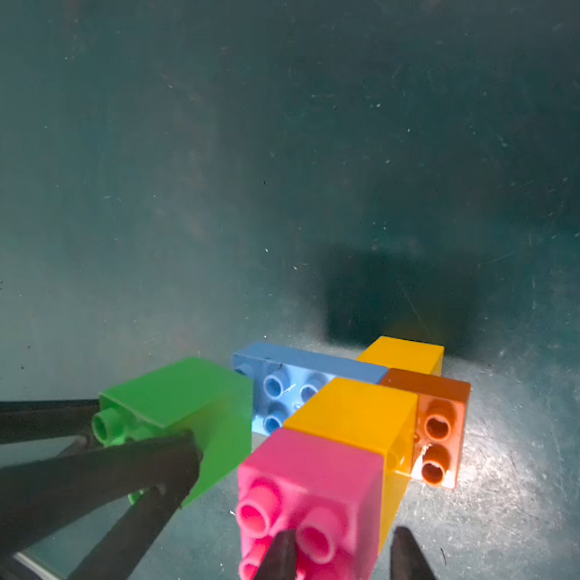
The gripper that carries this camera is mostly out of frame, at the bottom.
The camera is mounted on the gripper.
How far is the pink brick near column 313, row 465 from the end of the gripper fingers, in cm? No need to be exact. Leave out the unit.

2

